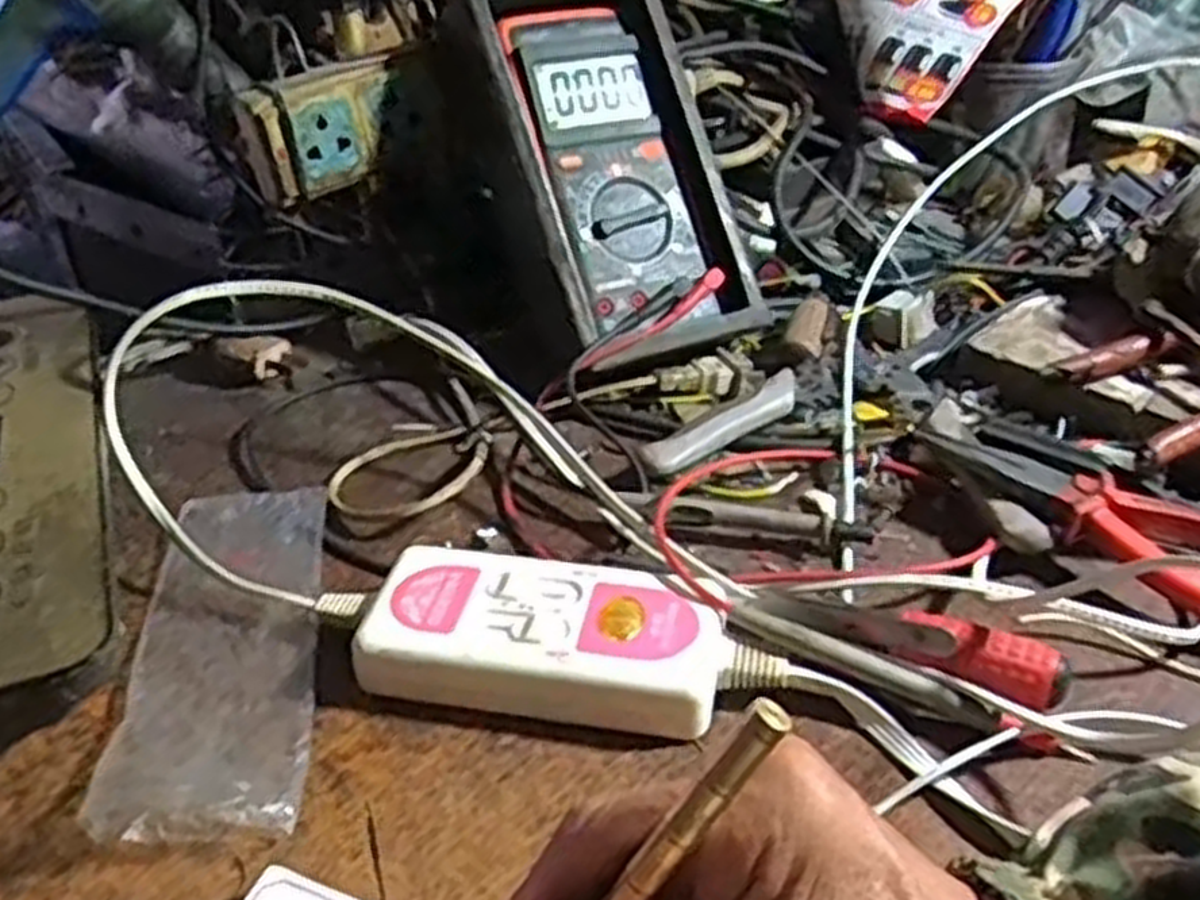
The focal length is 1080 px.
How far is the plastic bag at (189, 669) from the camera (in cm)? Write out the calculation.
Edges: (212, 496), (191, 839)
Real size ≈ 12.4 cm
Apparent size = √((212 − 191)² + (839 − 496)²) = 344 px
Distance = focal length × real size / apparent size = 1080 × 12.4 / 344 = 38.9 cm
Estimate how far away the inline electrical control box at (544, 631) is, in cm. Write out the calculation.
Edges: (365, 614), (725, 664)
Real size ≈ 12.8 cm
Apparent size = √((725 − 365)² + (664 − 614)²) = 363 px
Distance = focal length × real size / apparent size = 1080 × 12.8 / 363 = 38.1 cm
